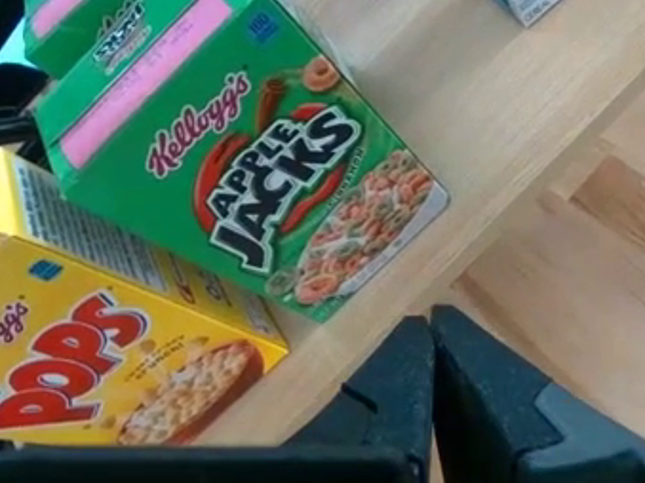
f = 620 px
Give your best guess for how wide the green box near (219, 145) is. approx. 7.1 centimeters
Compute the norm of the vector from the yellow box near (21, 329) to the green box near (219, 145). approx. 7.9 centimeters
